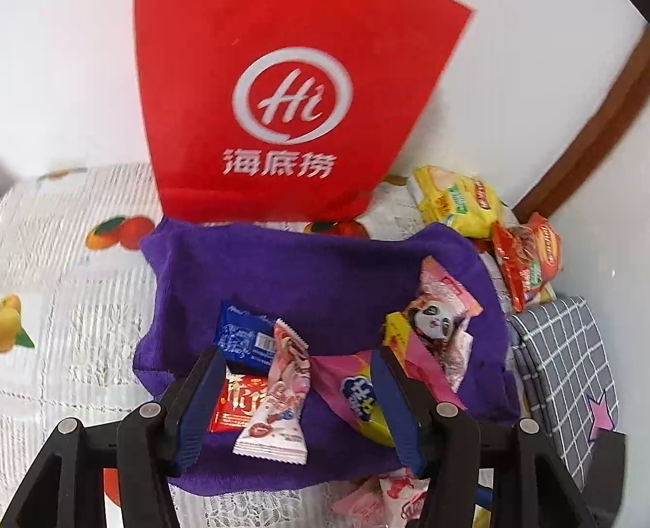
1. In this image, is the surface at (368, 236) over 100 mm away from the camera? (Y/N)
Y.
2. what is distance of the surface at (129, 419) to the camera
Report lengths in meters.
0.061 m.
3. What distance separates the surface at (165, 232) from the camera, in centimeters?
24.0 cm.
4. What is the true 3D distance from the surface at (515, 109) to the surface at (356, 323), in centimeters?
41.2 cm.
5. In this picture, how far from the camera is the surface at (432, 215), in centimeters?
38.1 cm.
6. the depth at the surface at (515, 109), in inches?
13.8 in.
